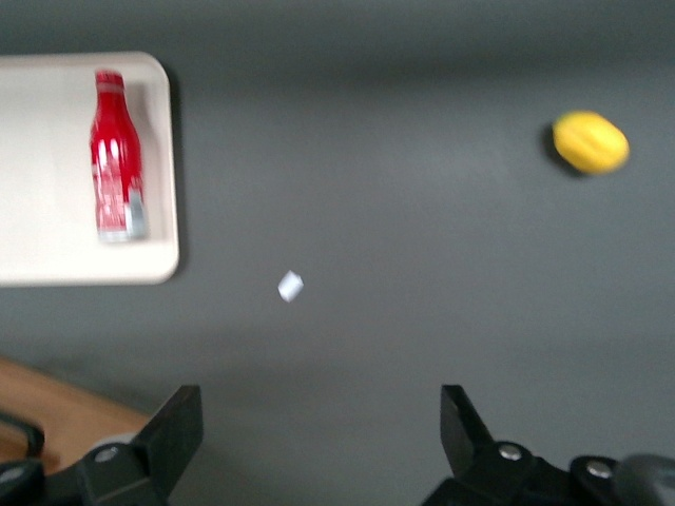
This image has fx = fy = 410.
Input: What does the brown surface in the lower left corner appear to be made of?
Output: The brown surface appears to be made of wood.
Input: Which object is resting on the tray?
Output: A bottle is resting on the tray.
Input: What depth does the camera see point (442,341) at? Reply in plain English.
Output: Depth: 509 mm.
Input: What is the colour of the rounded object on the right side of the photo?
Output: The rounded object is yellow.
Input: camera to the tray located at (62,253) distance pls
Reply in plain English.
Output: It's about 505 mm away.
